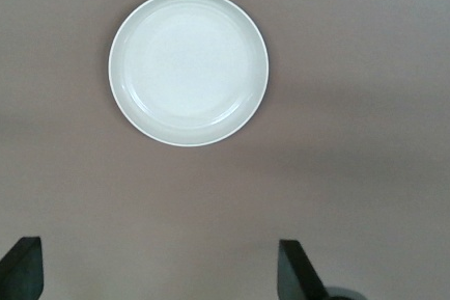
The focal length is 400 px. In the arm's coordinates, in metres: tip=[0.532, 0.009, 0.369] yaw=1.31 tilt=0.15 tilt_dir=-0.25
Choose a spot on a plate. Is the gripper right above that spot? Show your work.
Plate: at (189, 56)
Going straight down, the gripper lands at: (178, 73)
Error right in the image ≈ 0.014 m
Error up in the image ≈ 0.022 m
Image right, in the arm's axes = (cos(yaw), sin(yaw)) = (cos(1.31), sin(1.31)) = (0.258, 0.966)
Image up, in the arm's axes = (-sin(yaw), cos(yaw)) = (-0.966, 0.258)
Move = error right · image right + error up · image up = 0.014 · (0.258, 0.966) + 0.022 · (-0.966, 0.258) = (-0.018, 0.019) m
Target = tip + move = (0.532, 0.009) + (-0.018, 0.019) = (0.514, 0.028) m
Distance to move = √((-0.018)² + 0.019²) = 0.026 m
Lined up (within 0.02 m)? 0.026 ≥ 0.02, so no
